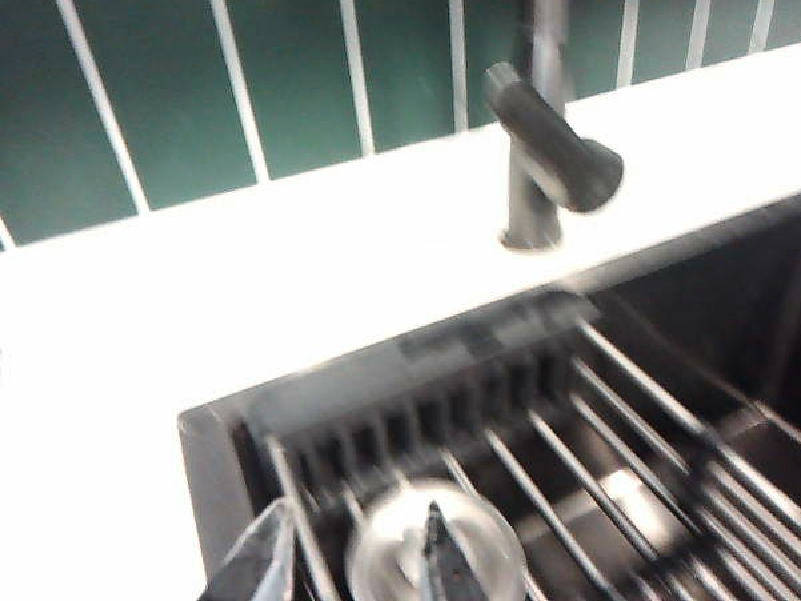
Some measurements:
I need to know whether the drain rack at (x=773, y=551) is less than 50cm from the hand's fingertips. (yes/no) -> yes
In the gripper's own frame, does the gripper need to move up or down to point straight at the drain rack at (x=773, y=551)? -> down
